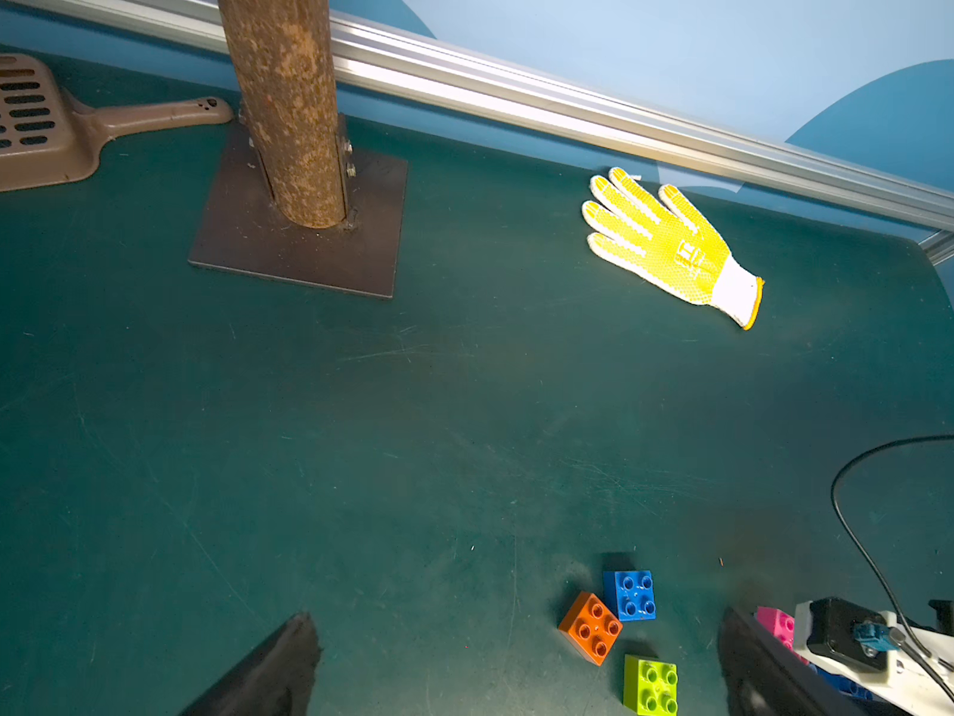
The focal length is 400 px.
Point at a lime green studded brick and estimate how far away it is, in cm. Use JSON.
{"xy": [650, 677], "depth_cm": 28.0}
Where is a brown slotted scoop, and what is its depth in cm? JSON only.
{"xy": [46, 155], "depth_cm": 27.4}
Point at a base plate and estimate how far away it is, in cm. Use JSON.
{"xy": [248, 240], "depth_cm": 31.1}
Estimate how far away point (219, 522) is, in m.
0.25
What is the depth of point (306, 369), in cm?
29.4
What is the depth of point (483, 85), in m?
0.34
